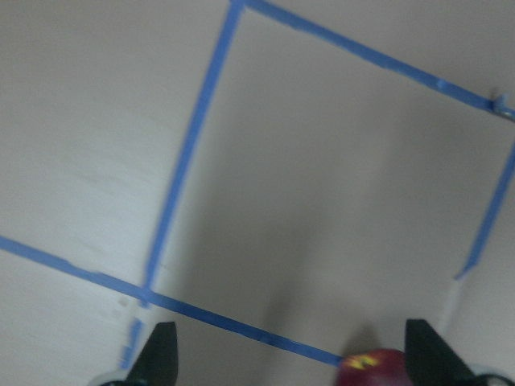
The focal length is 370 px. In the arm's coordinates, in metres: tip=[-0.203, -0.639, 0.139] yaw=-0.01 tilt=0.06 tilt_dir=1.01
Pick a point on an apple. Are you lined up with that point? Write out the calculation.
Apple: at (378, 367)
Spot straight below the gripper: (270, 252)
Offset right in the picture ≈ 0.090 m
Offset up in the picture ≈ -0.098 m
Picture right, in the arm's axes = (cos(yaw), sin(yaw)) = (cos(-0.01), sin(-0.01)) = (1.000, -0.010)
Picture up, in the arm's axes = (-sin(yaw), cos(yaw)) = (0.010, 1.000)
Move = offset right × picture right + offset up × picture up = 0.090 × (1.000, -0.010) + (-0.098) × (0.010, 1.000) = (0.089, -0.099) m
New position = tip + move = (-0.203, -0.639) + (0.089, -0.099) = (-0.114, -0.738) m
Distance to move = √(0.089² + (-0.099)²) = 0.133 m
Lined up (within 0.02 m)? 0.133 ≥ 0.02, so no
